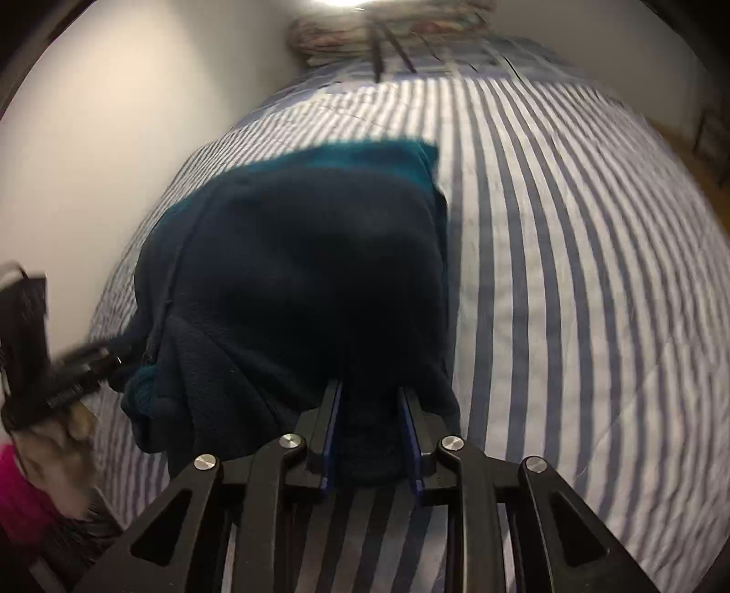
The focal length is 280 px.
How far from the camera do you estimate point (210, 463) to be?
6.4 cm

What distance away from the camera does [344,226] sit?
0.124 metres

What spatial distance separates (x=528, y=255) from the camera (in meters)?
0.173

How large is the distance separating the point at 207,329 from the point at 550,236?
0.770ft

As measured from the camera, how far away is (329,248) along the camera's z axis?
0.406ft

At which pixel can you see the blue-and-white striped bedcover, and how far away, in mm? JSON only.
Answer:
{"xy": [570, 273], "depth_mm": 158}

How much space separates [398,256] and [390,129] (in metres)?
0.282

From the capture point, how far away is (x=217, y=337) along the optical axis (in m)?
0.121

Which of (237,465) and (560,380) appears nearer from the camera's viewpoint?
(237,465)

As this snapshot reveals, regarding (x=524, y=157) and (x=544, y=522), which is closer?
(x=544, y=522)

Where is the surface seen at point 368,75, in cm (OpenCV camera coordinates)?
(1.0, -57.6, 49.0)

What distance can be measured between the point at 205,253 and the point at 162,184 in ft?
1.968

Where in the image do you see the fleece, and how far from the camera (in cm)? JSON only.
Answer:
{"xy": [310, 273], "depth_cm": 12.4}

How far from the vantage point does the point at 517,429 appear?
12.8 cm

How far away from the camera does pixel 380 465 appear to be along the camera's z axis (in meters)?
0.117

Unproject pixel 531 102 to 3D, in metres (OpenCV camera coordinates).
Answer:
(0.259, -0.330, 0.281)

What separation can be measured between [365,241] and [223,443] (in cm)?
11.3

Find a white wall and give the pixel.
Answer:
[114,136]

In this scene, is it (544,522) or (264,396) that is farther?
(264,396)

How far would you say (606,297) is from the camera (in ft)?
0.469
